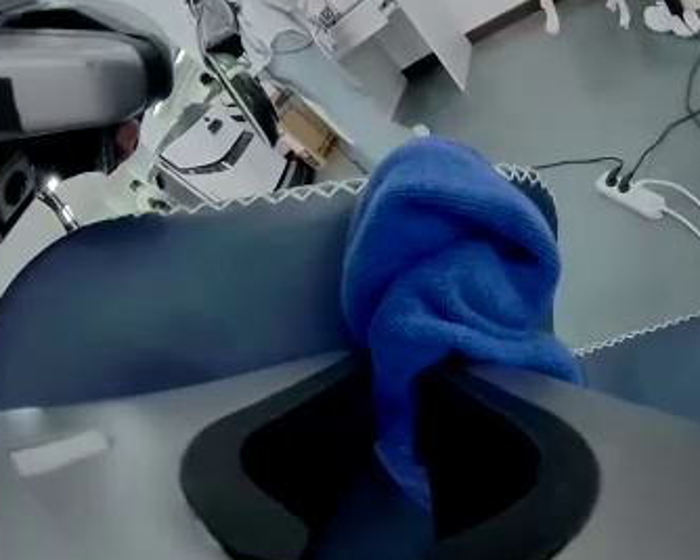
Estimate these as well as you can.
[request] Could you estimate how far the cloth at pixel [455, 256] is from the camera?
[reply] 0.102 m
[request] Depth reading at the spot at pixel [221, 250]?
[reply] 0.127 m
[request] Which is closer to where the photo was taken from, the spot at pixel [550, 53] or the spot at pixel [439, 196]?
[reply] the spot at pixel [439, 196]
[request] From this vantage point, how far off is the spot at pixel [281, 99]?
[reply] 2.175 m
